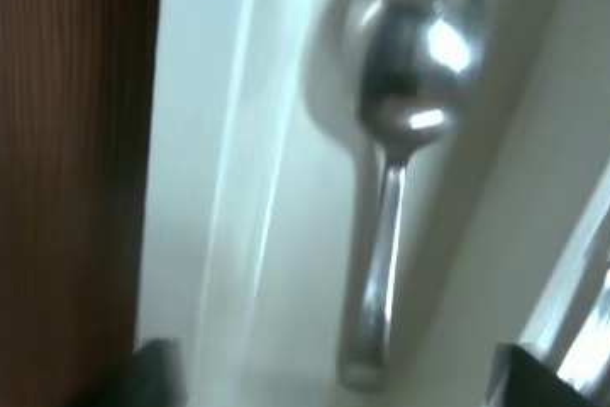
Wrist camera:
**gripper needs to back off from the shiny metal spoon seen at (415, 12) — up or down in the frame?**
down

**To close up the space between the gripper and the shiny metal spoon seen at (415, 12), which way should the gripper move sideways?**
right

